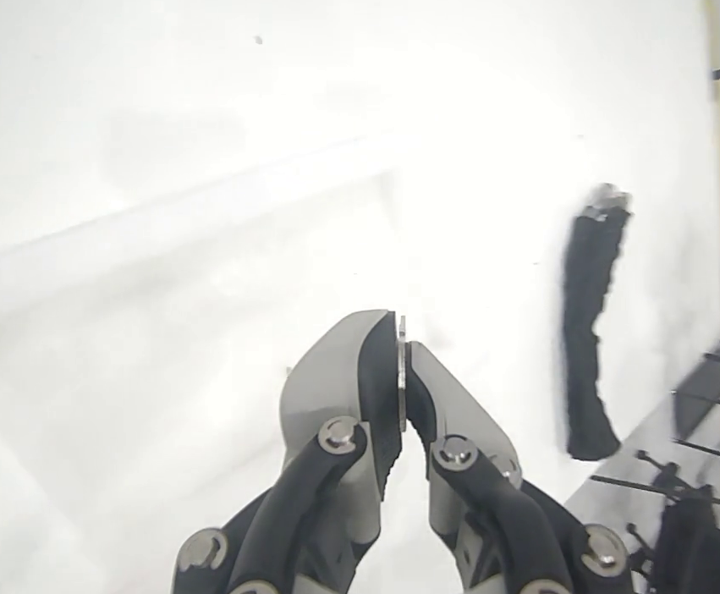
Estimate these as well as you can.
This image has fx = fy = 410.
estimated depth of the surface at (79, 184): 205mm
closer to viewer the surface at (602, 337) vs the surface at (167, 553): the surface at (167, 553)
how much farther the surface at (368, 222) is than the surface at (95, 244): 73mm
range to the surface at (719, 30): 2007mm
